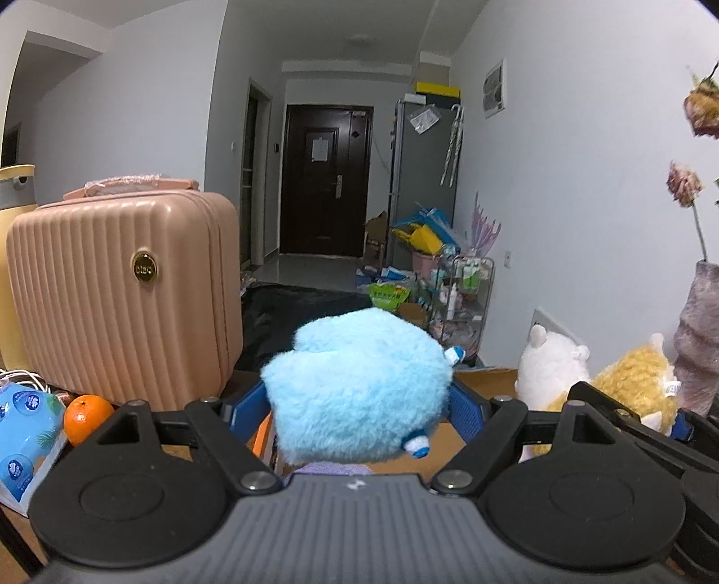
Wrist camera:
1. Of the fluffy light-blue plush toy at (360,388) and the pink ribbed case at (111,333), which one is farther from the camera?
The pink ribbed case is the more distant one.
